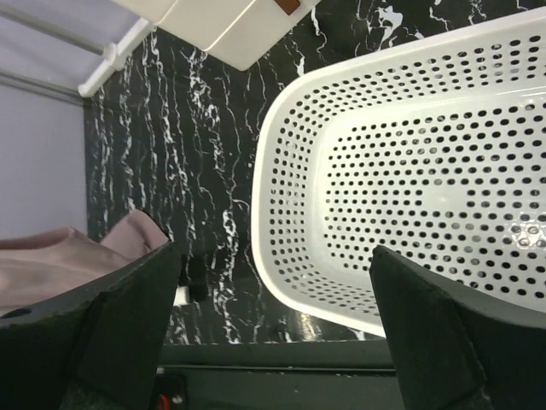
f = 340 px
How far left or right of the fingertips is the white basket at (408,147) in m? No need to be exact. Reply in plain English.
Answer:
Roughly 0.14 m to the right for the white basket.
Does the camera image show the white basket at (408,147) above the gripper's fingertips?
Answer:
Yes.
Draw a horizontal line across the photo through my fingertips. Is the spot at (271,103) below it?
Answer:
No.
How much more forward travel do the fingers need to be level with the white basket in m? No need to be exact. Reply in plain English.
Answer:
About 0.20 m, forward only.
